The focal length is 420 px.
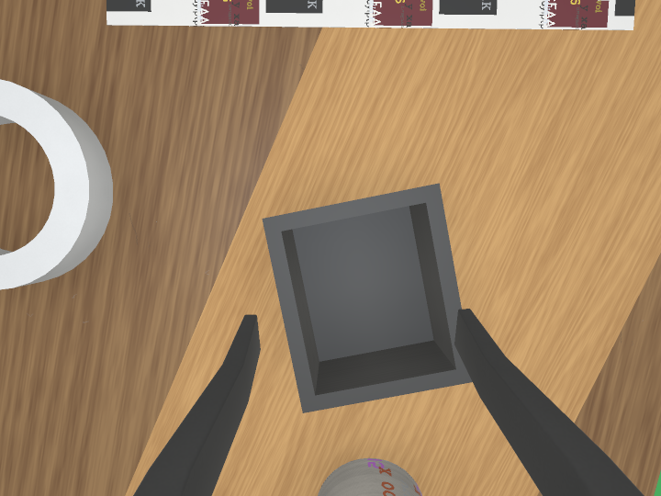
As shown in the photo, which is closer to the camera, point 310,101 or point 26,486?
point 310,101

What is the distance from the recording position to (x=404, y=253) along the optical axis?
244 mm

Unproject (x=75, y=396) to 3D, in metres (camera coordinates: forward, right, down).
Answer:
(0.257, -0.156, 0.091)

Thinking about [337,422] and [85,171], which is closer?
[85,171]

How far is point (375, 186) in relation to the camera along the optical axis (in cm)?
24.4

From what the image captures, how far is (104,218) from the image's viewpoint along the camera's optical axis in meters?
0.242

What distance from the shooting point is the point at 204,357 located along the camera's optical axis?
0.254 meters

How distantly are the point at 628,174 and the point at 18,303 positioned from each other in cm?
36.7

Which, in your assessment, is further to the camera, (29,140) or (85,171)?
(29,140)

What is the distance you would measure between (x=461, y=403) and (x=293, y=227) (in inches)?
5.99

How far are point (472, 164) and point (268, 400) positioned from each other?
0.607 feet

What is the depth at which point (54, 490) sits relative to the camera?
26.2 centimetres

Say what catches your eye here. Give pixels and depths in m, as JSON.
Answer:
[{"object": "bin", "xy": [368, 298], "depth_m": 0.246}]

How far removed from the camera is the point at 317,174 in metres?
0.244

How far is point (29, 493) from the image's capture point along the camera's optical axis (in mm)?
263

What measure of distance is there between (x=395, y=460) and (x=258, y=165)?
196 mm

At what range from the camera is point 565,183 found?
9.52 inches

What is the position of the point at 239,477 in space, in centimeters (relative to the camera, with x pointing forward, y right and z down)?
(25.9, -5.6, 14.1)
